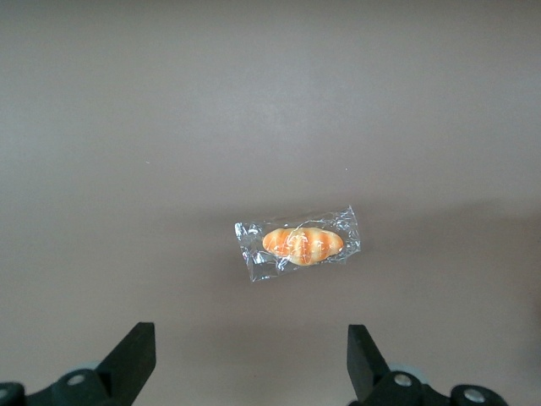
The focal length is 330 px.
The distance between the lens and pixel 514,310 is fifty-eight centimetres.
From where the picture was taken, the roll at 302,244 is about fifty-four centimetres away.
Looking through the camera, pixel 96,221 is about fifty-eight centimetres away.
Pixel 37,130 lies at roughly fifty-five centimetres from the camera.
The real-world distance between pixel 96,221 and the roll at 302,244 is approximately thirty-six centimetres.
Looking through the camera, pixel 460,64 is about fifty-two centimetres away.
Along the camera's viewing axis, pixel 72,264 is fifty-nine centimetres out.
